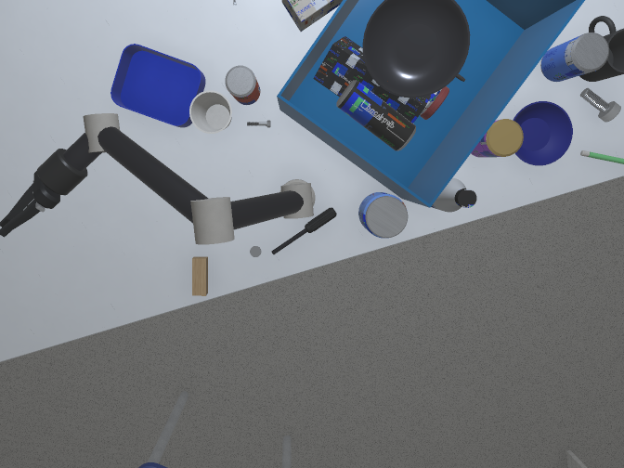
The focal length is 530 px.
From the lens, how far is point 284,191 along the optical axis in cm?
91.8

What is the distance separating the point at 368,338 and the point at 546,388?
24.78 inches

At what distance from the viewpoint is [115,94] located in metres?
1.000

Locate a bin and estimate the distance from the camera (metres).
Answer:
[156, 84], 1.029 metres

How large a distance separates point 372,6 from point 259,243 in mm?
510

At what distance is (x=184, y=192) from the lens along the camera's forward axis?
741 millimetres

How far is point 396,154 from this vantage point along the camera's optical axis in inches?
41.88

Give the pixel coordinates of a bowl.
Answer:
[543, 133]

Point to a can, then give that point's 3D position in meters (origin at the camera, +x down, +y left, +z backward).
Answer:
[500, 139], at (-0.165, -0.329, -0.948)

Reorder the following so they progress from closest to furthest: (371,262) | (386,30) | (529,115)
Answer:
(386,30)
(529,115)
(371,262)

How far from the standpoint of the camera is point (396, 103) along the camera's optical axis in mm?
917

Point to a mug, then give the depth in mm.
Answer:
(621, 51), 1024 mm

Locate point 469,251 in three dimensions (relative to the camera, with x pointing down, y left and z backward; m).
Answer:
(0.056, -0.511, -1.756)

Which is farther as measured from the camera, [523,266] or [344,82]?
[523,266]

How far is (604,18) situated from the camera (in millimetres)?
968

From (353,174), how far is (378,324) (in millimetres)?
835

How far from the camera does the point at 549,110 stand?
1048 millimetres

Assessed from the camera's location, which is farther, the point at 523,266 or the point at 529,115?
the point at 523,266

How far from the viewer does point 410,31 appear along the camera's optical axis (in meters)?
0.894

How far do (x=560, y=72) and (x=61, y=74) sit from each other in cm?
94.2

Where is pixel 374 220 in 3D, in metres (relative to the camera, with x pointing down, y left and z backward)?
(-0.025, -0.115, -0.985)
